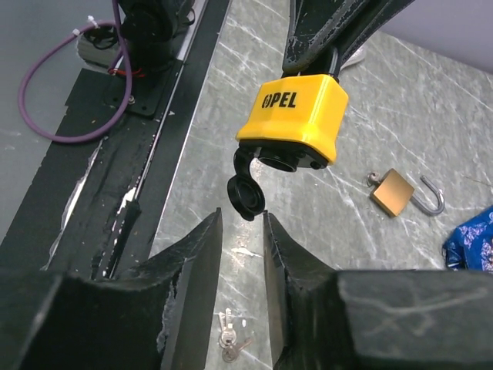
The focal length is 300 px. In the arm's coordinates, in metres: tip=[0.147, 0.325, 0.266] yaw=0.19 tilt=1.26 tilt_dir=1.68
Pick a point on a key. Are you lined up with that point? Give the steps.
Key: pixel (229, 352)
Where the gripper would land if it went straight down: (241, 220)
Offset right in the picture ≈ 0.042 m (measured parallel to the ground, though from here the point appears left of the landing spot)
Offset up in the picture ≈ -0.093 m
Picture right, in the arm's axes = (cos(yaw), sin(yaw)) = (cos(0.19), sin(0.19)) = (0.982, 0.189)
Picture up, in the arm's axes = (-sin(yaw), cos(yaw)) = (-0.189, 0.982)
Move = offset right × picture right + offset up × picture up = 0.042 × (0.982, 0.189) + (-0.093) × (-0.189, 0.982) = (0.059, -0.083) m
Goal = tip + move = (0.147, 0.325) + (0.059, -0.083) = (0.206, 0.242) m
Distance to move = √(0.059² + (-0.083)²) = 0.102 m
Lined up (within 0.02 m)? 0.102 ≥ 0.02, so no
